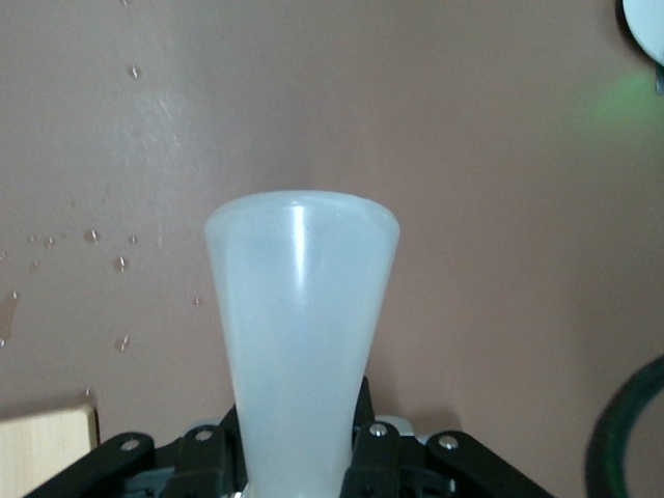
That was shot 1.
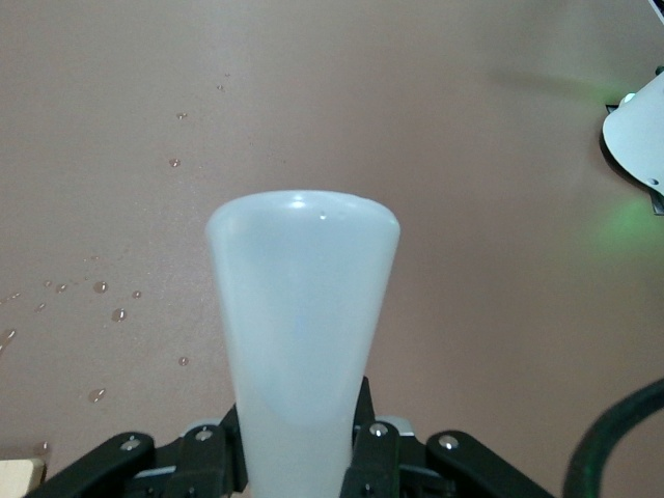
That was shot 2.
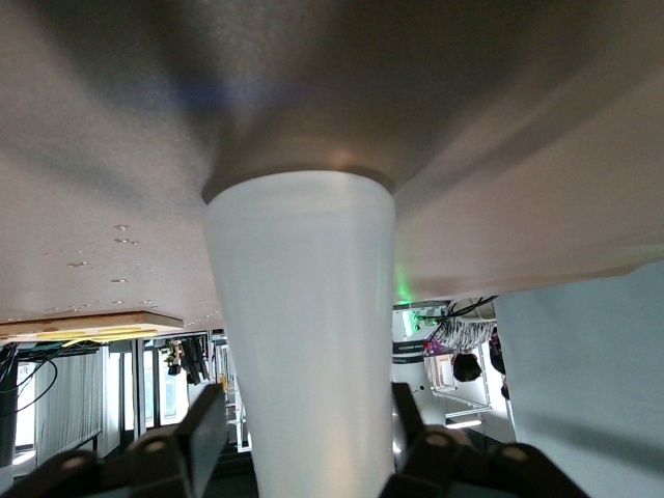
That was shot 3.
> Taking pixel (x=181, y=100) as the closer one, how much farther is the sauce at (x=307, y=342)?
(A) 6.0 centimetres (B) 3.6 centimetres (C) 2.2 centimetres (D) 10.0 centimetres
(B) 3.6 centimetres
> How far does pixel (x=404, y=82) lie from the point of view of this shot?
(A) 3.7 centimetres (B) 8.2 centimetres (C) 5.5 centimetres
(B) 8.2 centimetres
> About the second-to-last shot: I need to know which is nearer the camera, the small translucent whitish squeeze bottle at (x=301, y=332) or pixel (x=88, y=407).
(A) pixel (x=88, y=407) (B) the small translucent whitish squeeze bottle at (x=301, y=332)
(B) the small translucent whitish squeeze bottle at (x=301, y=332)
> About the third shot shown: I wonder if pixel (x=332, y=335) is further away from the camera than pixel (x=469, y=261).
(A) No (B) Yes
(A) No
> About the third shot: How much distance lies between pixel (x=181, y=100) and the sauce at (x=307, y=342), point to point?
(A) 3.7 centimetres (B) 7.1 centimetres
(B) 7.1 centimetres
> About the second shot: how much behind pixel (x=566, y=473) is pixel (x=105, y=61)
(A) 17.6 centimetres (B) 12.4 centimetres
(B) 12.4 centimetres
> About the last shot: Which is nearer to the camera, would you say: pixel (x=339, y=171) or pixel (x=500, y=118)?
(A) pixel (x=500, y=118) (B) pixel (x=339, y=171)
(A) pixel (x=500, y=118)
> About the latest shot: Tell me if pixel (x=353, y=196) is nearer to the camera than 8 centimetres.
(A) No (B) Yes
(A) No
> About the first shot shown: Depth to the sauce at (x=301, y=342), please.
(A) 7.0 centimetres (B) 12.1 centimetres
(B) 12.1 centimetres
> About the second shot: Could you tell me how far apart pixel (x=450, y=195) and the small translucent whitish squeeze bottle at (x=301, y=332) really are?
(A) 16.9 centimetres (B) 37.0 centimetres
(B) 37.0 centimetres
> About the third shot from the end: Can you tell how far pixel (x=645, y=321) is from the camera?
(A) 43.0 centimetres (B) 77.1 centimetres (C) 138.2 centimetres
(A) 43.0 centimetres
